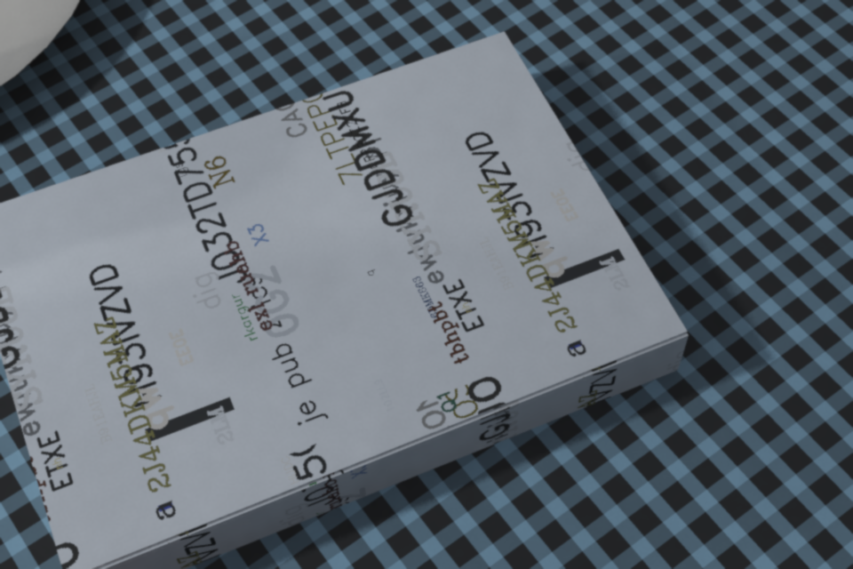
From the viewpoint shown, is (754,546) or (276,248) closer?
(754,546)

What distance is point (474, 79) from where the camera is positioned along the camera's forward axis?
17.41 inches

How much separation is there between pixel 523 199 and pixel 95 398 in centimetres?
14.5

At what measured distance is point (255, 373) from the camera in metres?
0.386

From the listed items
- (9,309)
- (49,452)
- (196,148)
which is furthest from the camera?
(196,148)

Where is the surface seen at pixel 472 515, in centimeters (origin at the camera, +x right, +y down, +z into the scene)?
(1.3, 6.8, 38.6)

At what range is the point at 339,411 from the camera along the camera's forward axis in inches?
14.92

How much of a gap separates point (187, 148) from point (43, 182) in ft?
0.195

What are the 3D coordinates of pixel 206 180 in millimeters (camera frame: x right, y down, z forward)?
(-71, -33, 423)

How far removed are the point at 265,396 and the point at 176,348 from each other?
3.2 centimetres

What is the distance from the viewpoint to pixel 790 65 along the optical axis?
47.2 centimetres

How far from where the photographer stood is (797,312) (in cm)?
41.9

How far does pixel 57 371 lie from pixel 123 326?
23 mm

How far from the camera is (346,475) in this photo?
1.220 feet

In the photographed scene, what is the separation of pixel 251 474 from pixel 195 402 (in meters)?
0.029

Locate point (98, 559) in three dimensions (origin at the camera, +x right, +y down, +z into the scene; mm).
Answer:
(-89, 75, 357)

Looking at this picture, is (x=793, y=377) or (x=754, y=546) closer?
(x=754, y=546)

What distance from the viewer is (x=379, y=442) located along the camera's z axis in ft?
1.226

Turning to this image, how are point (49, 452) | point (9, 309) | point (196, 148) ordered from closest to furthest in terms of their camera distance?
point (49, 452) → point (9, 309) → point (196, 148)

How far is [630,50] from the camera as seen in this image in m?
0.477

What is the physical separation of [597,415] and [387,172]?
102 millimetres

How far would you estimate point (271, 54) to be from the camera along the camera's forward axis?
480mm

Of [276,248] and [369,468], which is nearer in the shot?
[369,468]
